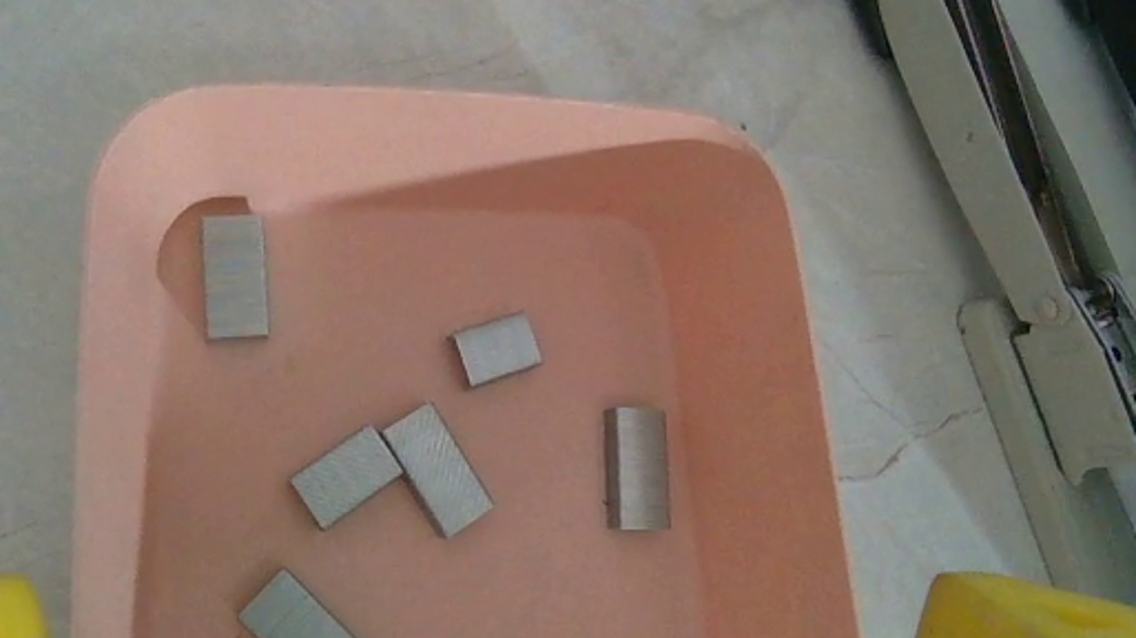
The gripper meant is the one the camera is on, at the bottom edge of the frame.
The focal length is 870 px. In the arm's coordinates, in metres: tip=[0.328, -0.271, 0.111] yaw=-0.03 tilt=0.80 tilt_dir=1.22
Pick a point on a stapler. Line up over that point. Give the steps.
Stapler: pixel (986, 158)
Going straight down, the gripper lands at: (344, 593)
Offset right in the picture ≈ 0.155 m
Offset up in the picture ≈ 0.102 m
Picture right, in the arm's axes = (cos(yaw), sin(yaw)) = (cos(-0.03), sin(-0.03)) = (1.000, -0.030)
Picture up, in the arm's axes = (-sin(yaw), cos(yaw)) = (0.030, 1.000)
Move = offset right · picture right + offset up · picture up = 0.155 · (1.000, -0.030) + 0.102 · (0.030, 1.000) = (0.158, 0.097) m
Goal = tip + move = (0.328, -0.271) + (0.158, 0.097) = (0.486, -0.174) m
Length of the move = √(0.158² + 0.097²) = 0.185 m
Lined up before moving (within 0.02 m)? 0.185 ≥ 0.02, so no
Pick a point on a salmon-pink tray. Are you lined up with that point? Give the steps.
Salmon-pink tray: pixel (446, 125)
Going straight down, the gripper lands at: (344, 593)
Offset right in the picture ≈ 0.010 m
Offset up in the picture ≈ 0.085 m
Picture right, in the arm's axes = (cos(yaw), sin(yaw)) = (cos(-0.03), sin(-0.03)) = (1.000, -0.030)
Picture up, in the arm's axes = (-sin(yaw), cos(yaw)) = (0.030, 1.000)
Move = offset right · picture right + offset up · picture up = 0.010 · (1.000, -0.030) + 0.085 · (0.030, 1.000) = (0.013, 0.085) m
Goal = tip + move = (0.328, -0.271) + (0.013, 0.085) = (0.341, -0.186) m
Length of the move = √(0.013² + 0.085²) = 0.086 m
Lined up (within 0.02 m)? 0.086 ≥ 0.02, so no
